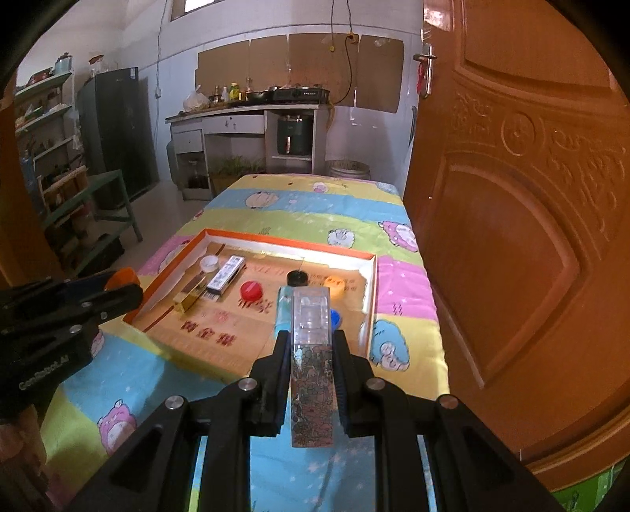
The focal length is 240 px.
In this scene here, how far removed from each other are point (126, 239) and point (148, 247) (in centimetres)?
31.5

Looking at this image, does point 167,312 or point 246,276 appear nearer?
point 167,312

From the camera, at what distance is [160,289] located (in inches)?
12.12

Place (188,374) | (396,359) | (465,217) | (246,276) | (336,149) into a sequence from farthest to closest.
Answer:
(336,149)
(465,217)
(246,276)
(396,359)
(188,374)

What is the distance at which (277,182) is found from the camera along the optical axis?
675 millimetres

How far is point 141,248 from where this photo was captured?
4.346ft

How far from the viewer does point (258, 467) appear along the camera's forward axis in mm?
164

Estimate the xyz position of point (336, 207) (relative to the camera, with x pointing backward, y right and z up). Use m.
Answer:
(-0.542, 0.053, 0.156)

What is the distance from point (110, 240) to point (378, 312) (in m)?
1.641

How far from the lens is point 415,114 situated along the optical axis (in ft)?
4.657

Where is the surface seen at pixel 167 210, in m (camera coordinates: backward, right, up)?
(-1.739, -1.236, 0.553)

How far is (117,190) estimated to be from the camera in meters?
1.788

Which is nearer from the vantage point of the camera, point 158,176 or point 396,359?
point 396,359

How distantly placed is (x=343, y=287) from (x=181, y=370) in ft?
0.766

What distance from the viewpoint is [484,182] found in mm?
404

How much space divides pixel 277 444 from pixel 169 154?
2.362 m

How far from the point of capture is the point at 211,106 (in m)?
1.325
